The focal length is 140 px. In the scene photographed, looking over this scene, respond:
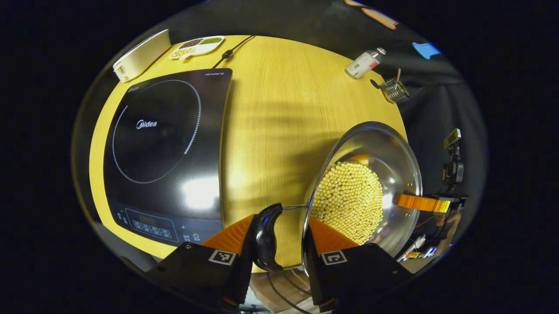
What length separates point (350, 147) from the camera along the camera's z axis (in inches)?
6.92

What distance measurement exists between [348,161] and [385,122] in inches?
12.69

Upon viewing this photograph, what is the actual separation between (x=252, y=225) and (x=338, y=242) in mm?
75

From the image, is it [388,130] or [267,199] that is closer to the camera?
[388,130]

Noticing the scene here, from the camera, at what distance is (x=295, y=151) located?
0.254m

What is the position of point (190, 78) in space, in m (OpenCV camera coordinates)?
(-0.160, -0.166, 0.170)

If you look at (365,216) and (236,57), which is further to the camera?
(236,57)

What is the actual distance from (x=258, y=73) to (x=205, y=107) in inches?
6.79

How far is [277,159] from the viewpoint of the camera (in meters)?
0.243

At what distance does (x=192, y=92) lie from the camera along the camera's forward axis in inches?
6.71

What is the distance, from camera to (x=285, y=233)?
223 mm

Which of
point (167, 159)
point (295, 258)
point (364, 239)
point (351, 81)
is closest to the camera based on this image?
point (167, 159)

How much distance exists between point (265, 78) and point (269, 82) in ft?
0.054

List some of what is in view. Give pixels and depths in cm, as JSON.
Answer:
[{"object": "yellow wood-grained table", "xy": [279, 113], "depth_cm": 25.9}, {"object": "silver pot", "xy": [393, 148], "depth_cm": 17.2}, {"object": "induction cooktop", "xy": [166, 144], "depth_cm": 15.3}]

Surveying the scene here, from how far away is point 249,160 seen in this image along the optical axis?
231 mm

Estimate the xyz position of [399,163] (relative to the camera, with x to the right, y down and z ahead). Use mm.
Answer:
(213, 7, 179)

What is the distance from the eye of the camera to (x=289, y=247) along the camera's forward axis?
220 millimetres

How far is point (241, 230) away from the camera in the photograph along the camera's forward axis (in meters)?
0.104
